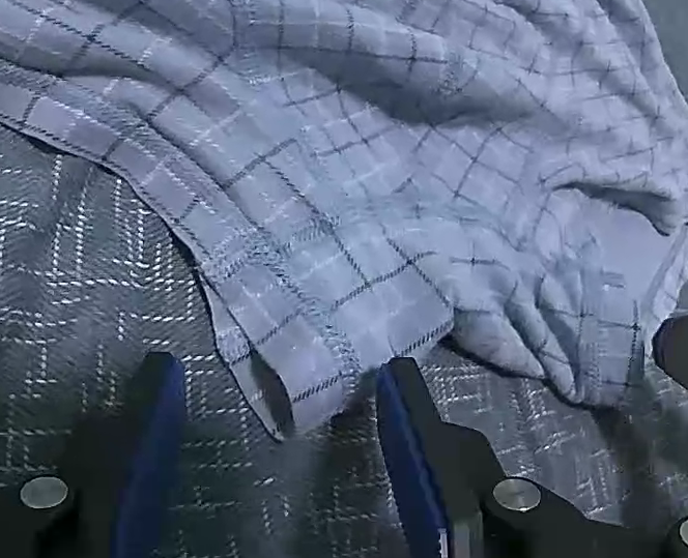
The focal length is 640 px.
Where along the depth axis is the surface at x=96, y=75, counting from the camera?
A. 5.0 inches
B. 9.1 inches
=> A
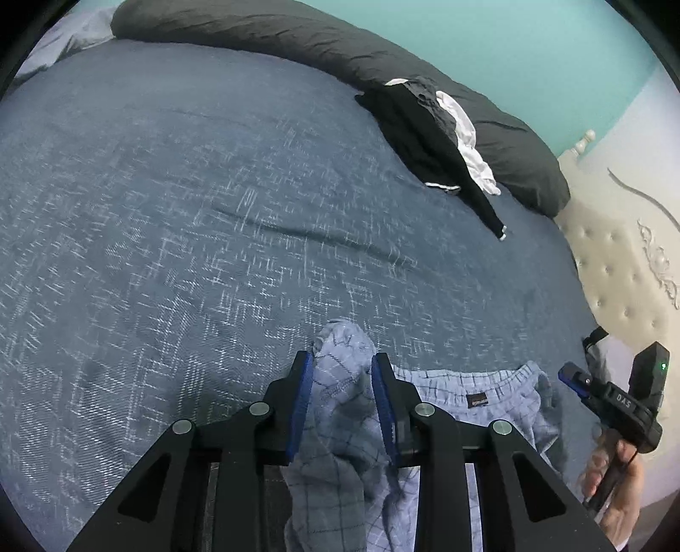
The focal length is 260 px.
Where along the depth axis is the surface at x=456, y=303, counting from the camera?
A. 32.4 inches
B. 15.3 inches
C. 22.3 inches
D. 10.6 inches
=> D
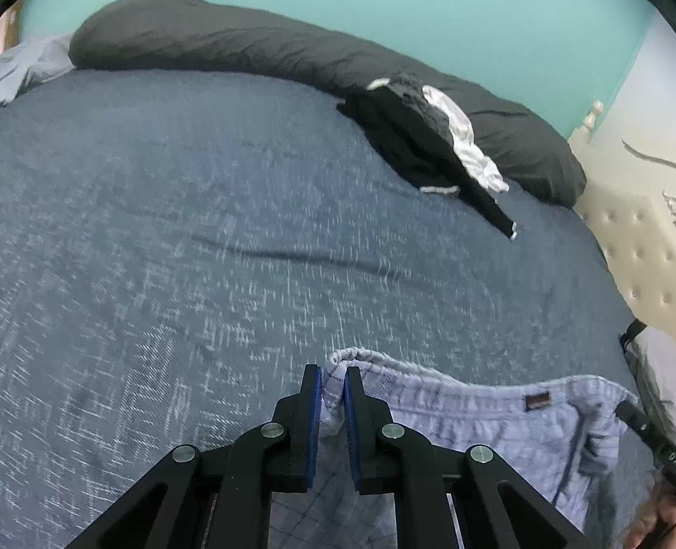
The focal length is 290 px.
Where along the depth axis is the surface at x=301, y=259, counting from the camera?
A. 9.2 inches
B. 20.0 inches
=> A
